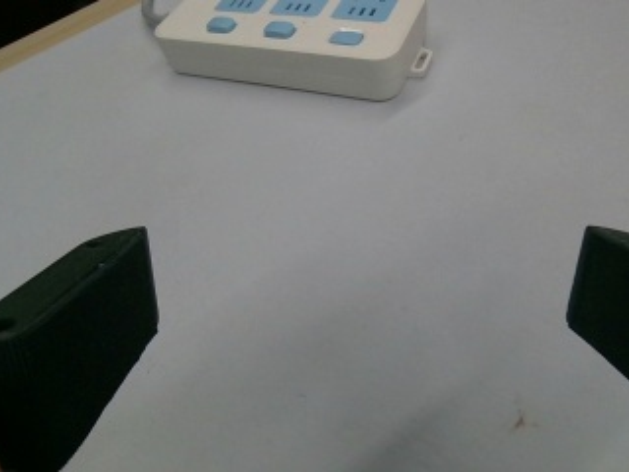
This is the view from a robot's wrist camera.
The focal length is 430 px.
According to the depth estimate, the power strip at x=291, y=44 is 9.4 in from the camera.
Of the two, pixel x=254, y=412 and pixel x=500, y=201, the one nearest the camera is pixel x=254, y=412.
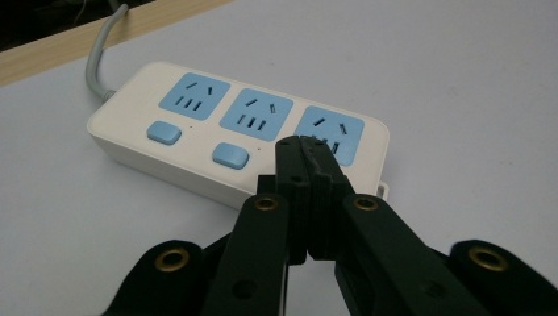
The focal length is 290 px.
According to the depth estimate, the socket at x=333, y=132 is 6.1 in from the camera.
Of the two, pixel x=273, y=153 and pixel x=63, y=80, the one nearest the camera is pixel x=273, y=153.
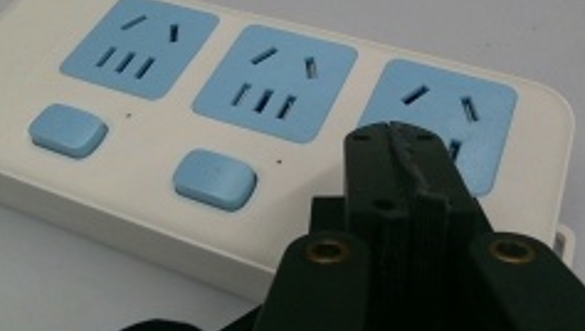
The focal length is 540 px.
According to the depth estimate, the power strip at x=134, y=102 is 5.6 in from the camera.
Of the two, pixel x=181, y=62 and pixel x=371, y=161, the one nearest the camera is pixel x=371, y=161.
